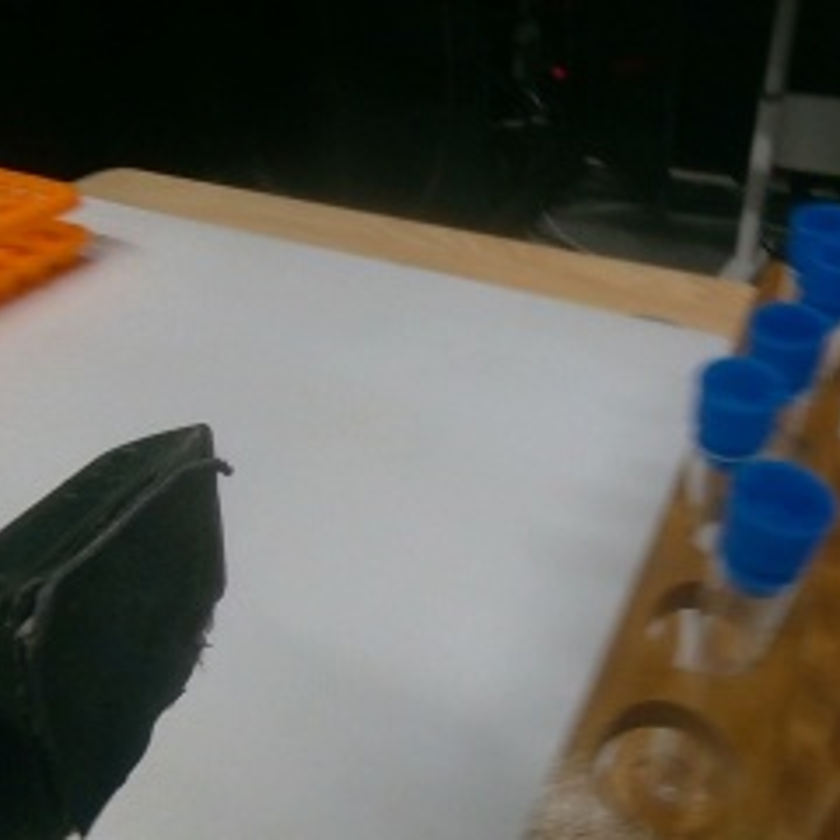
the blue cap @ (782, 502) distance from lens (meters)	0.13
